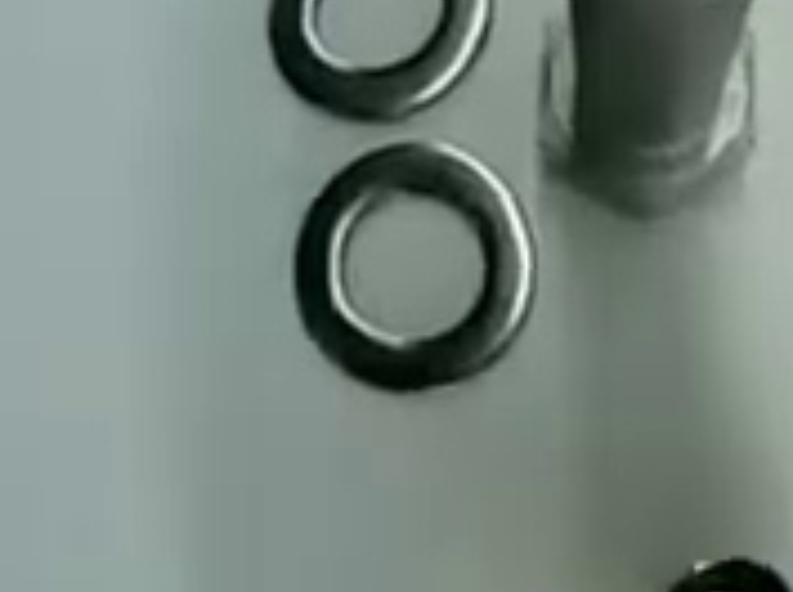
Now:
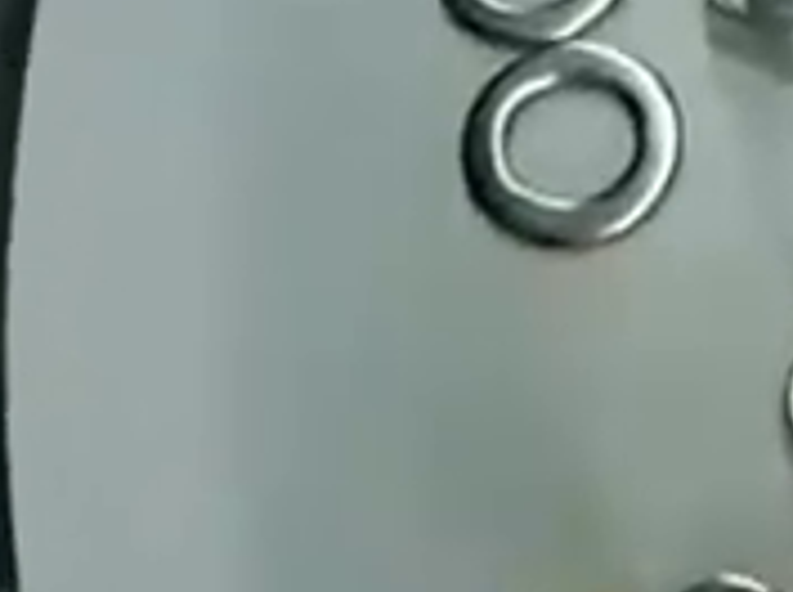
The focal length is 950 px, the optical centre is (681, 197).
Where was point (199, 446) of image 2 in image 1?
[41, 529]
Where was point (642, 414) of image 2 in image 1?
[459, 563]
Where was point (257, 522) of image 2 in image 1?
out of view
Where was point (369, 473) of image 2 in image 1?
[199, 582]
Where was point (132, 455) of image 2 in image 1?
out of view
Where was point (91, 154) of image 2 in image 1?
out of view
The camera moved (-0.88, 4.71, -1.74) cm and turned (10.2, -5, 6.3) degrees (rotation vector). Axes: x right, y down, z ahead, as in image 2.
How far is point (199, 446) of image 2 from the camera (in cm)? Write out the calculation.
Same point in image 1: (41, 529)
Lens distortion: too large to triangulate
Depth ≈ 13.7 cm
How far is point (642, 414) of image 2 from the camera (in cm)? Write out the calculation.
Same point in image 1: (459, 563)
Lens distortion: too large to triangulate
Depth ≈ 13.8 cm
